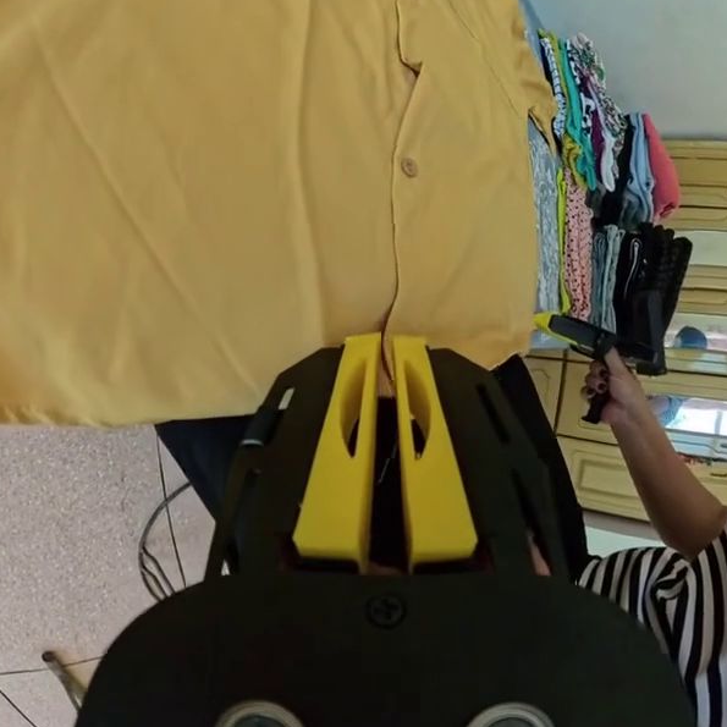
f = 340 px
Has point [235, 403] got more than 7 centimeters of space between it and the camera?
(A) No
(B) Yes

B

